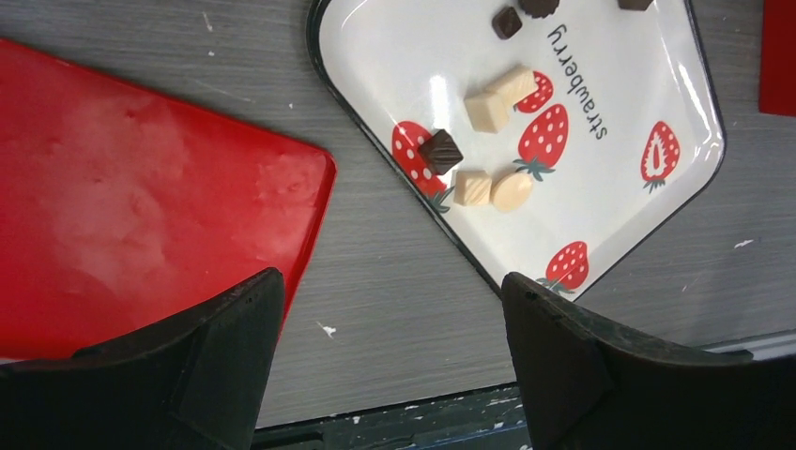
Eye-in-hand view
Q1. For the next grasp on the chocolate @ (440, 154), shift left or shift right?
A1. Right.

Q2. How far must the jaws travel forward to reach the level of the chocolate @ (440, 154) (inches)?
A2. 6.0 in.

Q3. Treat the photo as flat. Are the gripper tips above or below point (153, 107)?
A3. Below.

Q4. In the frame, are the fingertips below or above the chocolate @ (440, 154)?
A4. Below.

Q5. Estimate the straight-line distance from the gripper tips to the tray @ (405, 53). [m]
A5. 0.191 m.

